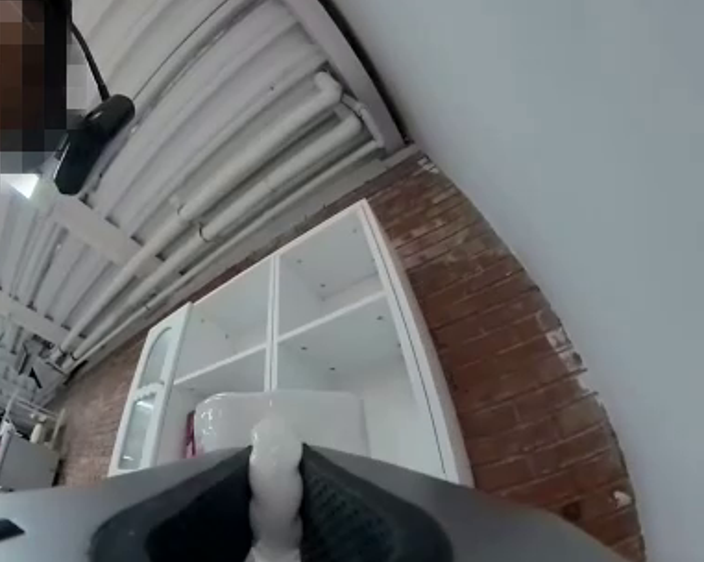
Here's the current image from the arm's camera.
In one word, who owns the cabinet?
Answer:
Unknown
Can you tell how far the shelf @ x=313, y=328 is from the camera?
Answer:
57.0 centimetres
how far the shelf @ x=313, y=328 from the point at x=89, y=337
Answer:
265.1 centimetres
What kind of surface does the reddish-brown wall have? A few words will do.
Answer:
Rows of rough bricks
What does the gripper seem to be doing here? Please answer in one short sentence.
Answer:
It seems to be holding a white object in front of an open cabinet.
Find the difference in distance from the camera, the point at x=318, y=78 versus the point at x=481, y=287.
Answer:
50.4 centimetres
